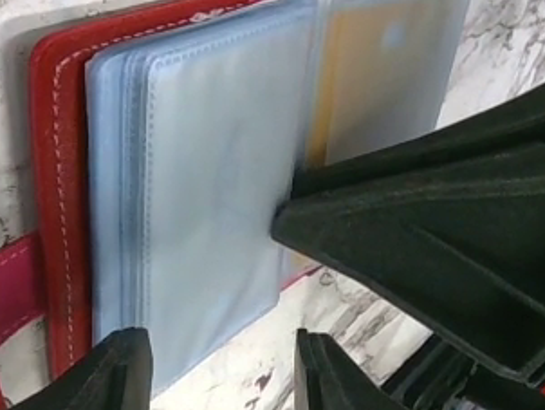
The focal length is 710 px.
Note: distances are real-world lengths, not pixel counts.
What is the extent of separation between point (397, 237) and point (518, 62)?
0.189m

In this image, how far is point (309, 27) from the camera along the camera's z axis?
6.63 inches

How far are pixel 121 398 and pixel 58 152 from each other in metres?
0.049

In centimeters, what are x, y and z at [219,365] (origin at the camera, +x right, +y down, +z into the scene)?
(-1.8, 5.3, 23.2)

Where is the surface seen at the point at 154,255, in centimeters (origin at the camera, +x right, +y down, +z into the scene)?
(-2.7, 1.2, 16.0)

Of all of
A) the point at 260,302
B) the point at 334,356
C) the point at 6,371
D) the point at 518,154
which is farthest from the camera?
the point at 260,302

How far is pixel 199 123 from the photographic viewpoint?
151mm

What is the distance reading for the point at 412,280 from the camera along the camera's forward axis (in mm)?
196

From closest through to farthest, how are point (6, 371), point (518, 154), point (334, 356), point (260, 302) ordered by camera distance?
point (334, 356) < point (6, 371) < point (518, 154) < point (260, 302)

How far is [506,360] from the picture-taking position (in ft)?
0.624

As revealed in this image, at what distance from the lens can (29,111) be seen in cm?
13.1

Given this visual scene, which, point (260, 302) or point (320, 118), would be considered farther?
point (260, 302)

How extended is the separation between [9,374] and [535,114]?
144 mm

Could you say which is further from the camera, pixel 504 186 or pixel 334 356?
pixel 504 186

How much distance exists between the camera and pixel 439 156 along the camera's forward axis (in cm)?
19.3

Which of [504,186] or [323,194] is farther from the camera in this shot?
[323,194]

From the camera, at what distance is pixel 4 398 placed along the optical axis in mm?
150

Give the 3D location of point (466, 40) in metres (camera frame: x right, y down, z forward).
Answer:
(0.075, -0.063, 0.281)

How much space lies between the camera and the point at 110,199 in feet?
0.470

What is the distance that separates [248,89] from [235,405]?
13.7cm

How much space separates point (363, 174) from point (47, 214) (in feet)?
0.304

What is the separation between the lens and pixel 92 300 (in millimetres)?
157

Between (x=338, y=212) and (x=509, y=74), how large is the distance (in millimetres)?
188
